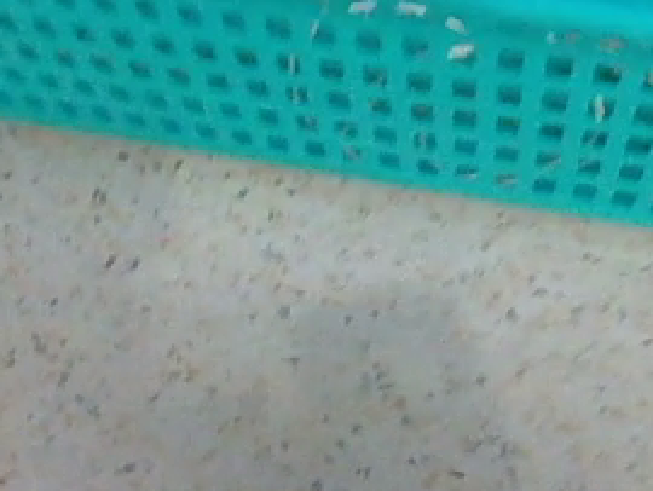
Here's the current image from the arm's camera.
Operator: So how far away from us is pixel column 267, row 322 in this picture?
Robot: 25.3 cm.
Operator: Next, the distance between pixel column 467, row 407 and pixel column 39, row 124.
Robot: Approximately 16.0 cm.
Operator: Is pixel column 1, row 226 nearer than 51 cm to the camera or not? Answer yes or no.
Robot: yes
